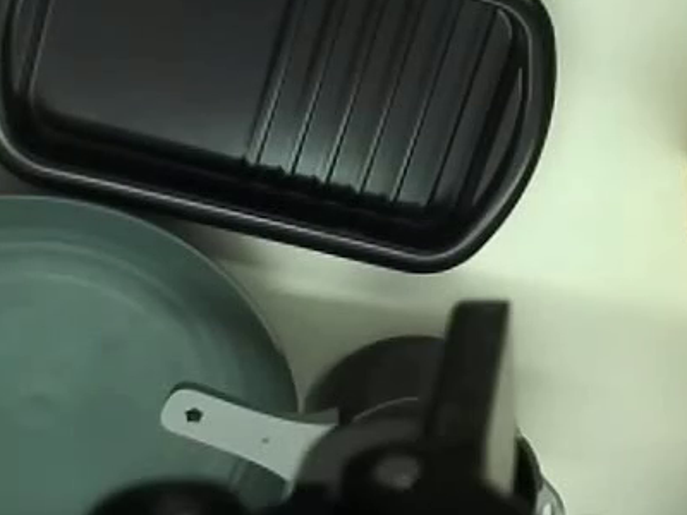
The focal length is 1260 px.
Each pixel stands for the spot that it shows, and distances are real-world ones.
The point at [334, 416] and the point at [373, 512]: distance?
50.2 centimetres
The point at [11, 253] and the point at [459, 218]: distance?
21.2 centimetres
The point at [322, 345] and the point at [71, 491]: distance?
14.8 centimetres
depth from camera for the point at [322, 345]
67.6 centimetres
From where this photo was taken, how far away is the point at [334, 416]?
61.2 centimetres
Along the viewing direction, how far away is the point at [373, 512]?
11.3 centimetres
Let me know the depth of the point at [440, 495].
11.4 centimetres
